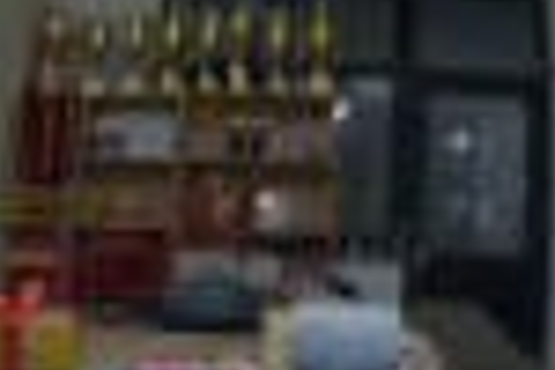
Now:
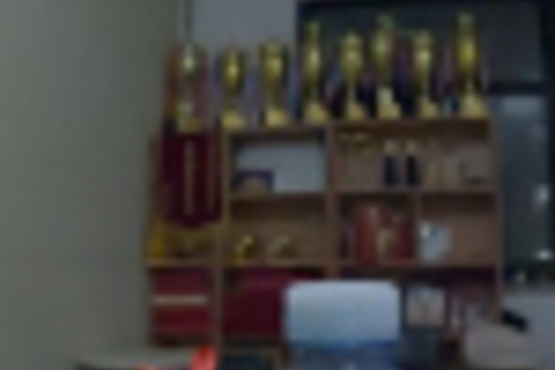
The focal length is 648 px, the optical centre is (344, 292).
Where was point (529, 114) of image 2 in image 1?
[376, 96]
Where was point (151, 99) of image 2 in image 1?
[18, 62]
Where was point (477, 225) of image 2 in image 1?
[313, 198]
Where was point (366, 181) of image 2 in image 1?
[212, 150]
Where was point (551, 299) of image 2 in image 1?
[383, 271]
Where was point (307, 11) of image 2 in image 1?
out of view
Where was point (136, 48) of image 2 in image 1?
[9, 11]
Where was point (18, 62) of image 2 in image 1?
out of view
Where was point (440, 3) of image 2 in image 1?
out of view
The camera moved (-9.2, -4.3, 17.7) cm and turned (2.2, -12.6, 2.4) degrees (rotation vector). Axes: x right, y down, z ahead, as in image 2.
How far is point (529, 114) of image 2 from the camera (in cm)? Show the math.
Same point in image 1: (376, 96)
Lens distortion: too large to triangulate
Depth ≈ 339.4 cm
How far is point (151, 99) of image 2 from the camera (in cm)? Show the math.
Same point in image 1: (18, 62)
Lens distortion: too large to triangulate
Depth ≈ 337.3 cm
